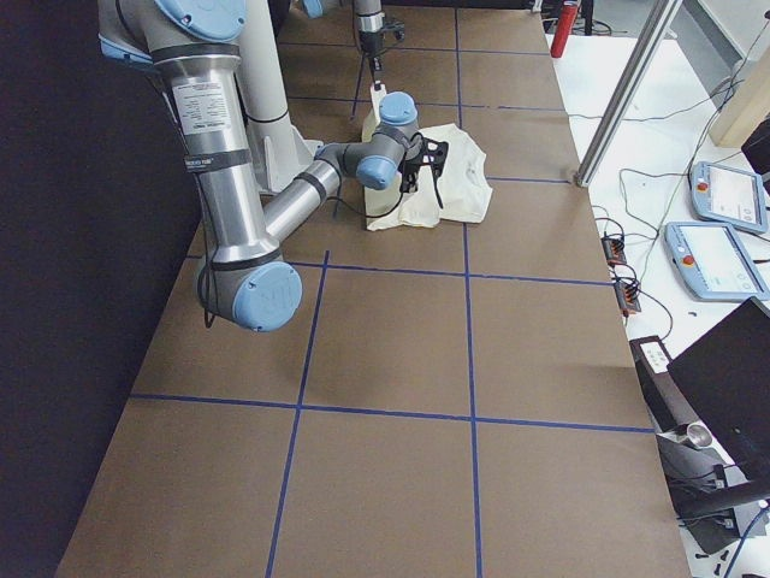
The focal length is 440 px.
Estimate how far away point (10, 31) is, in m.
0.690
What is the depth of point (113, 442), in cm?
97.1
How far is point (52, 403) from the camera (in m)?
0.855
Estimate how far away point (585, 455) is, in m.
0.956
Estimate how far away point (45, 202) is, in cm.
79.1
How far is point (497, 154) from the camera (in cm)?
152.7
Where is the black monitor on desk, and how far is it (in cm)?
(723, 375), 87.4 cm
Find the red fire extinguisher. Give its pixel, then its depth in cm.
(566, 19), 196.8 cm
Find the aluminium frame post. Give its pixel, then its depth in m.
(614, 125), 1.237 m
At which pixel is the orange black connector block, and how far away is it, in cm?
(614, 248), 137.5 cm
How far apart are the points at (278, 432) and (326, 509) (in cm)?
19.4
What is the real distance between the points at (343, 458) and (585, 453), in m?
0.522
